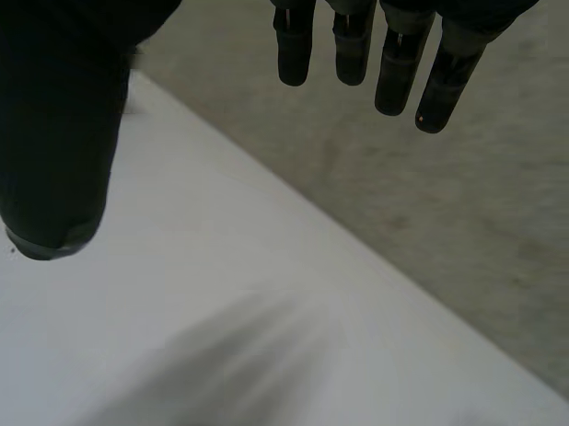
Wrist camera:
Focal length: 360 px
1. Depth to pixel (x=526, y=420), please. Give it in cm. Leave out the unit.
44.7
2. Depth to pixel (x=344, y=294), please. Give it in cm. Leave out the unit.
46.8
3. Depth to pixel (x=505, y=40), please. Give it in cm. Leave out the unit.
55.2
